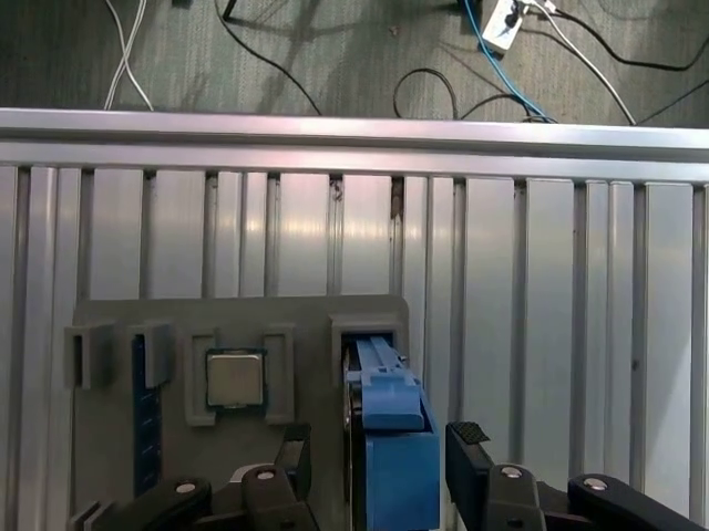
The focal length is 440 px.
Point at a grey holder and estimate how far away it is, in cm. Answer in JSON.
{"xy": [298, 316], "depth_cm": 27.0}
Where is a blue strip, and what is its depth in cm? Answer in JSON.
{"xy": [143, 416], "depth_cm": 25.1}
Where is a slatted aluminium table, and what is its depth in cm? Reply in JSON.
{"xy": [531, 288], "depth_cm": 28.6}
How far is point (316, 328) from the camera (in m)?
0.270
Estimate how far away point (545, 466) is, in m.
0.283
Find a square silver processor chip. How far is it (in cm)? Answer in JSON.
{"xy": [235, 378], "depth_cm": 25.8}
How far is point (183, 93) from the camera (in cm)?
113.2
